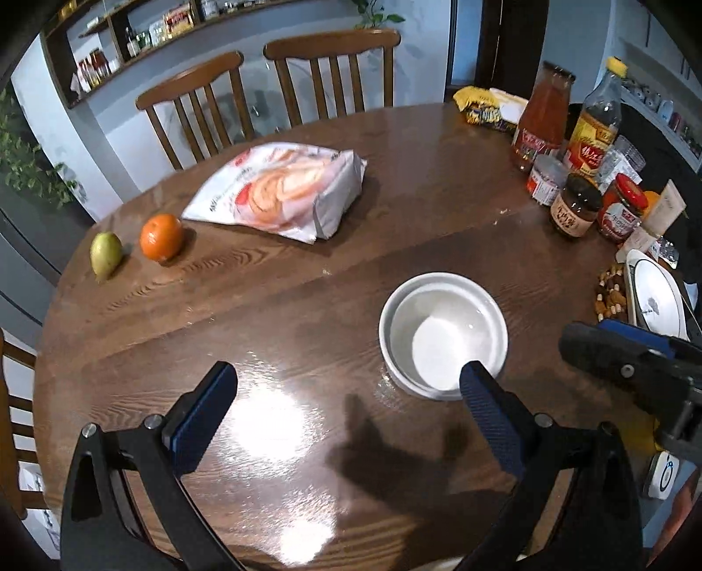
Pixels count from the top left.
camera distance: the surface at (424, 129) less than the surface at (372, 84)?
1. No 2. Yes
2
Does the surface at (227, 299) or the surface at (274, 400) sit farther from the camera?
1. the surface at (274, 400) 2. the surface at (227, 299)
2
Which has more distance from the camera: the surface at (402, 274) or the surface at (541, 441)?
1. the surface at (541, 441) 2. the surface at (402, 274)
2
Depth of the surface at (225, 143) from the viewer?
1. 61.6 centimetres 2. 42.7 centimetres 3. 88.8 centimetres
3
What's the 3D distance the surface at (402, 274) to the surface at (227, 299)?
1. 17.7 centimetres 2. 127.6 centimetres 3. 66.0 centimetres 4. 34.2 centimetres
1
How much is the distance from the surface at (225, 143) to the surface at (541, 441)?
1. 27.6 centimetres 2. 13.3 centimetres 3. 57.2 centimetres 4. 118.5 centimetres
4
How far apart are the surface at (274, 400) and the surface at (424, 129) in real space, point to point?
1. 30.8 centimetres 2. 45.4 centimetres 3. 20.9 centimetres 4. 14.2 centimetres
2
